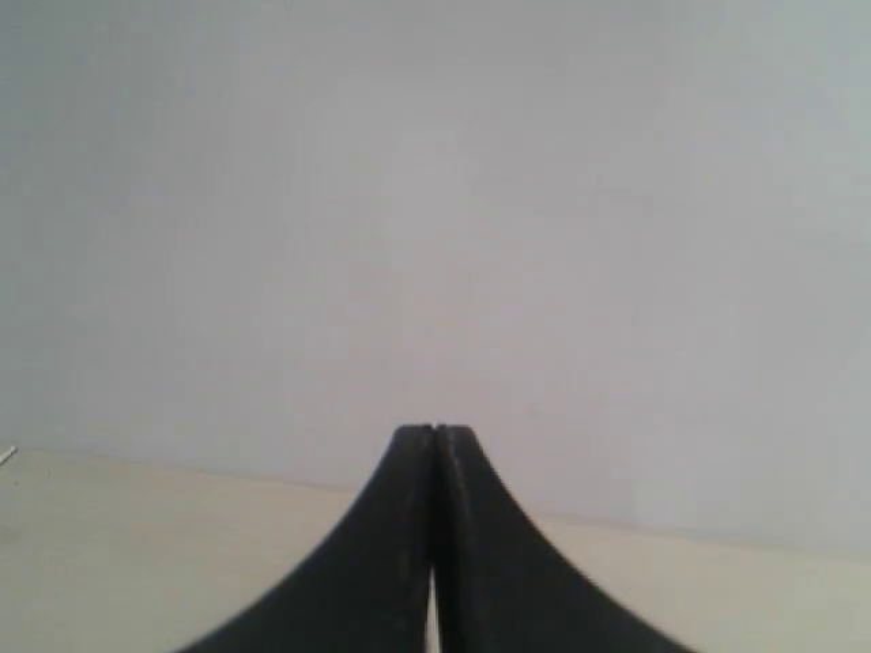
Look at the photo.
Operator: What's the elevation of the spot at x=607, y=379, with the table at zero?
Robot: About 0.164 m.
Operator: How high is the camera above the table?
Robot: About 0.431 m.
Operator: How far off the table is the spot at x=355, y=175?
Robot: About 0.328 m.
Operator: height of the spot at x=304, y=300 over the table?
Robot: About 0.201 m.
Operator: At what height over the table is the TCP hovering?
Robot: About 0.363 m.
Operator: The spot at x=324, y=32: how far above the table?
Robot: About 0.440 m.
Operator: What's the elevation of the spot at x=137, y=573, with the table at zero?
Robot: About 0.000 m.
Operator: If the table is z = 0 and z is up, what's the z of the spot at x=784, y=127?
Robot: About 0.422 m.
